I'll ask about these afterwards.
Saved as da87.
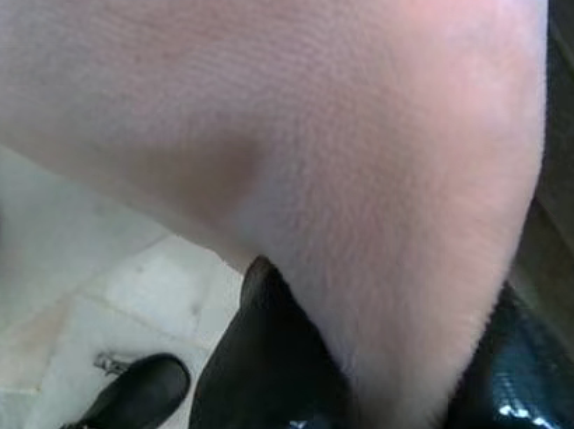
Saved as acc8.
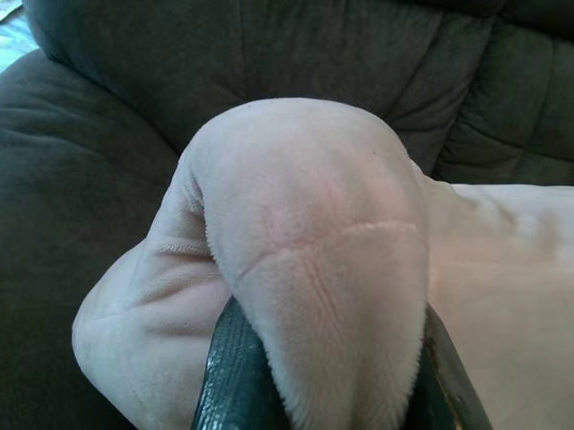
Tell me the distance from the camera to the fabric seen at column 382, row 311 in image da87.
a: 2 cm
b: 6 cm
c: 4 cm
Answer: b
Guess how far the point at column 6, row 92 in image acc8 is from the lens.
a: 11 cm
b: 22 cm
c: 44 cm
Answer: c
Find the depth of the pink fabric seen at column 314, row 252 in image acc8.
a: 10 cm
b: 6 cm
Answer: b
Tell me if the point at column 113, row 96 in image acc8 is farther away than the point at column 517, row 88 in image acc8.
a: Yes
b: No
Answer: b
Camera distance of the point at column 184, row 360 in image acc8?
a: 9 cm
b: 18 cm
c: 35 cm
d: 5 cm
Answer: a
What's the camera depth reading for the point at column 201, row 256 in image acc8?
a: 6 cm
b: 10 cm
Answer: b
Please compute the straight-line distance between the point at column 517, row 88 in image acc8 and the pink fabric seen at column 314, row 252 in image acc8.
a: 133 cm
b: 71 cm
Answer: b
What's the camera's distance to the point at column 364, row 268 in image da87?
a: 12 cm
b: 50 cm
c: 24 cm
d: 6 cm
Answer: d
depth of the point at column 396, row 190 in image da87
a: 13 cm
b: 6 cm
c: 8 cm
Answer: b
